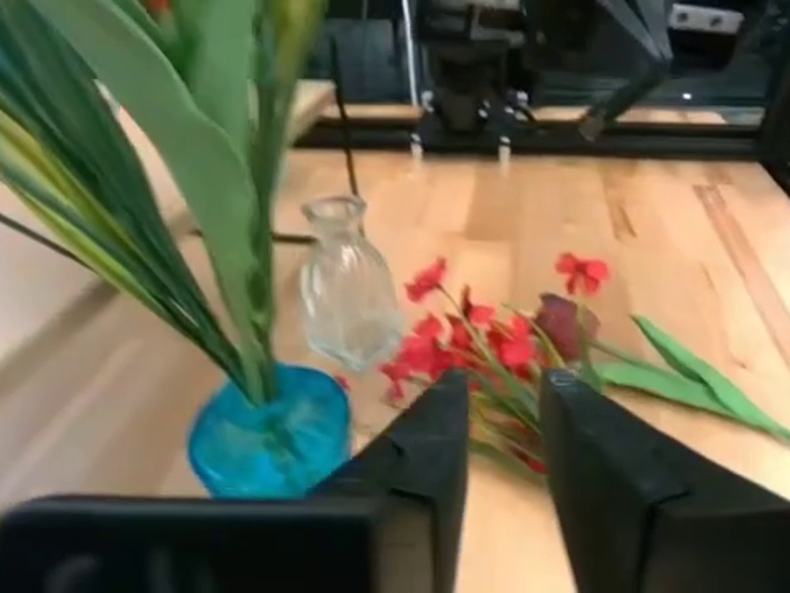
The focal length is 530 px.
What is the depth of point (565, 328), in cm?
35.6
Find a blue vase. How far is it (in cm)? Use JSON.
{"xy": [269, 432], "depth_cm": 22.6}
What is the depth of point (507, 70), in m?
0.628
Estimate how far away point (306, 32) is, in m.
0.173
